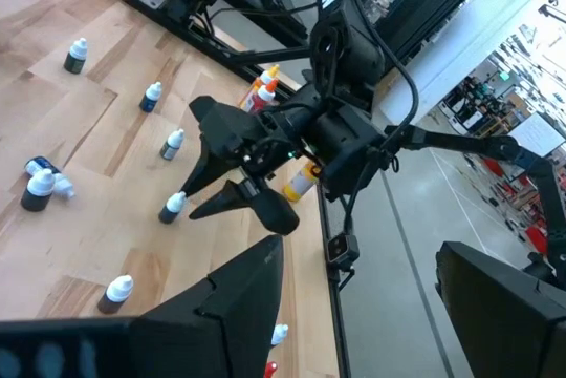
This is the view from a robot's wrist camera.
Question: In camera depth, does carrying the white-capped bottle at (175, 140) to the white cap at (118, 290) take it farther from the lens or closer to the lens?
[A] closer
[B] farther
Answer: A

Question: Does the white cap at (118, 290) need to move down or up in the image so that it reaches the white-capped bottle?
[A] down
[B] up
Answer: B

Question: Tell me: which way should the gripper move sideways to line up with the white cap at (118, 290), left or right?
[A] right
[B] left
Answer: B

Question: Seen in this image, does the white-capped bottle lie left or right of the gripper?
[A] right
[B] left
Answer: B

